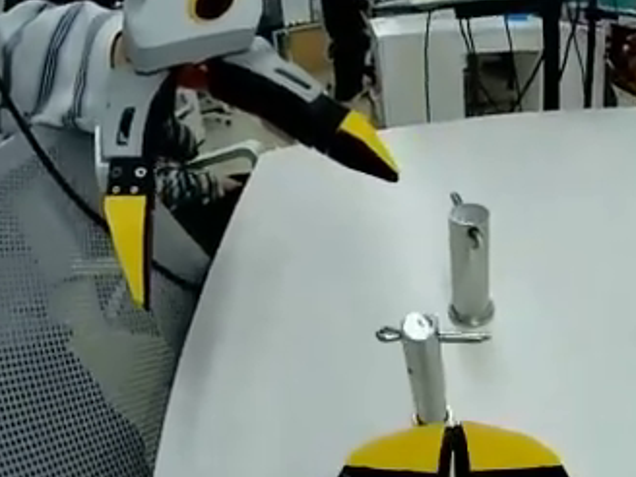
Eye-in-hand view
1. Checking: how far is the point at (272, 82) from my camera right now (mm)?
232
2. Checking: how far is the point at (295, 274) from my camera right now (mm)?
285
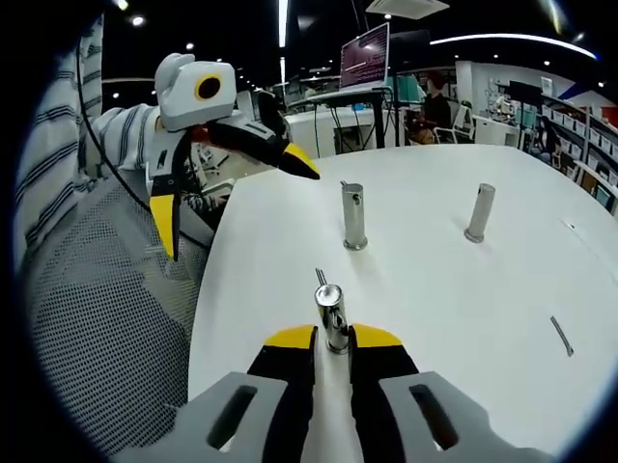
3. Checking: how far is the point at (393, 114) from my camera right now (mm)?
1621
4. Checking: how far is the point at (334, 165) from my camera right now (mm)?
429
